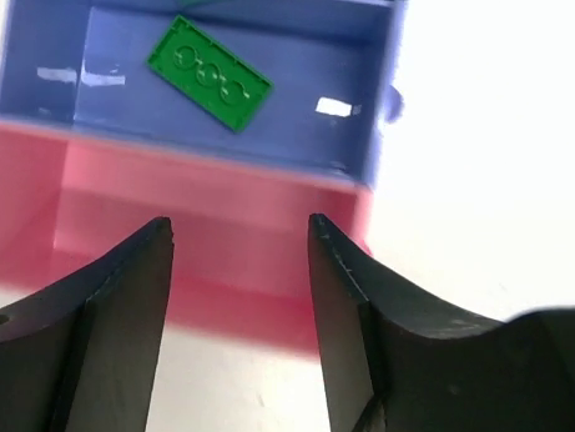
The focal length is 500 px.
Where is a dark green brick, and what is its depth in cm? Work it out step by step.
Position in the image: (188, 59)
Opposite edges: (162, 39), (256, 109)
Span in the image = sqrt((256 - 162)^2 + (109 - 39)^2) = 117 px
Physical span ≈ 6.3 cm
Distance from the camera = focal length * physical span / span in the image = 500 * 6.3 / 117 = 26.9 cm
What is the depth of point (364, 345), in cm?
7.5
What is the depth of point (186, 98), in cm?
27.3
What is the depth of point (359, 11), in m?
0.206
